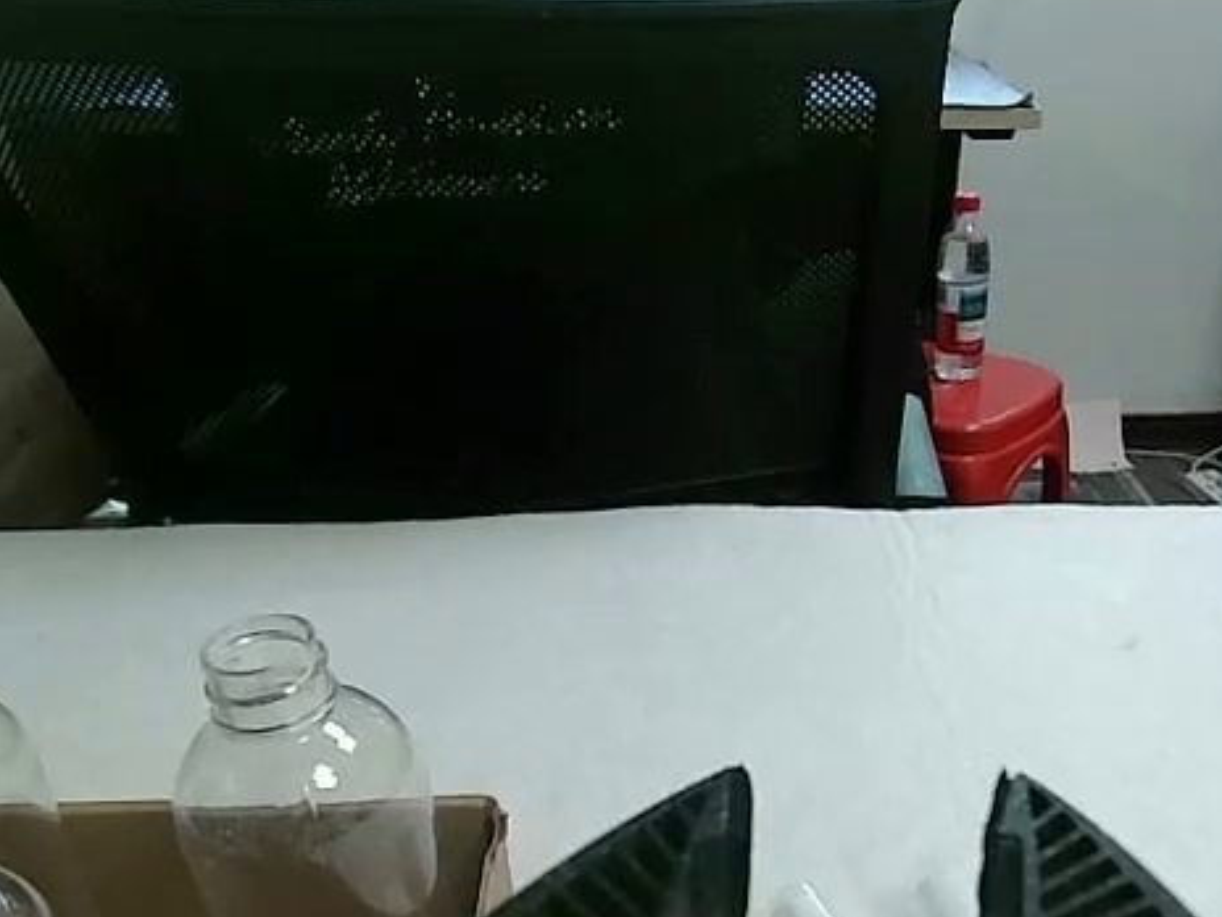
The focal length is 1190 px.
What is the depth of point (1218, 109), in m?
1.54
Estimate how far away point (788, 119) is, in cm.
50.0
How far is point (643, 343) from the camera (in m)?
0.57
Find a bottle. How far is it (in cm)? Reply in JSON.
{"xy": [962, 267], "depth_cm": 134.9}
